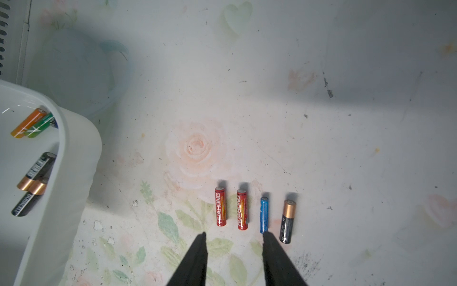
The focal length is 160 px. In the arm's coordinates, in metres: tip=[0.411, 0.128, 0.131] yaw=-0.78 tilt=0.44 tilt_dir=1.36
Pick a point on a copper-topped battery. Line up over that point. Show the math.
Copper-topped battery: at (289, 204)
Spot straight below the gripper: (252, 178)
Gap right in the image ≈ 0.046 m
Gap up in the image ≈ -0.024 m
Image right, in the arm's axes = (cos(yaw), sin(yaw)) = (cos(-0.78), sin(-0.78)) = (0.711, -0.703)
Image up, in the arm's axes = (-sin(yaw), cos(yaw)) = (0.703, 0.711)
Move = gap right × image right + gap up × image up = 0.046 × (0.711, -0.703) + (-0.024) × (0.703, 0.711) = (0.016, -0.049) m
New position = tip + move = (0.411, 0.128) + (0.016, -0.049) = (0.427, 0.079) m
Length of the move = √(0.016² + (-0.049)²) = 0.052 m
Already lined up (within 0.02 m)? 0.052 ≥ 0.02, so no
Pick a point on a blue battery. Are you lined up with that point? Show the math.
Blue battery: at (264, 201)
Spot straight below the gripper: (252, 178)
Gap right in the image ≈ 0.017 m
Gap up in the image ≈ -0.024 m
Image right, in the arm's axes = (cos(yaw), sin(yaw)) = (cos(-0.78), sin(-0.78)) = (0.711, -0.703)
Image up, in the arm's axes = (-sin(yaw), cos(yaw)) = (0.703, 0.711)
Move = gap right × image right + gap up × image up = 0.017 × (0.711, -0.703) + (-0.024) × (0.703, 0.711) = (-0.005, -0.029) m
New position = tip + move = (0.411, 0.128) + (-0.005, -0.029) = (0.406, 0.099) m
Length of the move = √((-0.005)² + (-0.029)²) = 0.029 m
Lined up (within 0.02 m)? 0.029 ≥ 0.02, so no
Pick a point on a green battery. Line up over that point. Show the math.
Green battery: at (43, 123)
Spot straight below the gripper: (252, 178)
Gap right in the image ≈ -0.280 m
Gap up in the image ≈ 0.066 m
Image right, in the arm's axes = (cos(yaw), sin(yaw)) = (cos(-0.78), sin(-0.78)) = (0.711, -0.703)
Image up, in the arm's axes = (-sin(yaw), cos(yaw)) = (0.703, 0.711)
Move = gap right × image right + gap up × image up = -0.280 × (0.711, -0.703) + 0.066 × (0.703, 0.711) = (-0.153, 0.244) m
New position = tip + move = (0.411, 0.128) + (-0.153, 0.244) = (0.258, 0.372) m
Length of the move = √((-0.153)² + 0.244²) = 0.288 m
Already lined up (within 0.02 m)? 0.288 ≥ 0.02, so no
